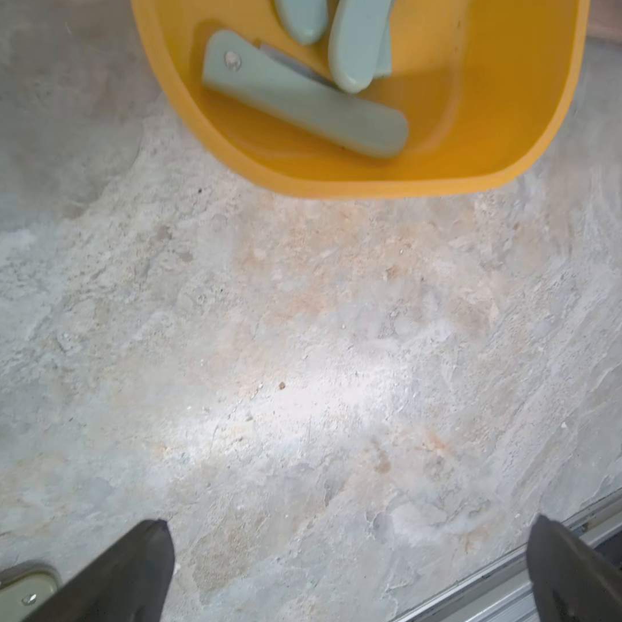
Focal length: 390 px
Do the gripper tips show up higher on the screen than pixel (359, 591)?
Yes
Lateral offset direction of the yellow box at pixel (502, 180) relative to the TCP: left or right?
Right
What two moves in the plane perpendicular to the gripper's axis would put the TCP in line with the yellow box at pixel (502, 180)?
Right 2.4 in, then up 2.5 in
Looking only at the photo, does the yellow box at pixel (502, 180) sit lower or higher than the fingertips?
Higher
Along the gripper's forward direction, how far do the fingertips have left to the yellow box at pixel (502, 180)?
3.9 in
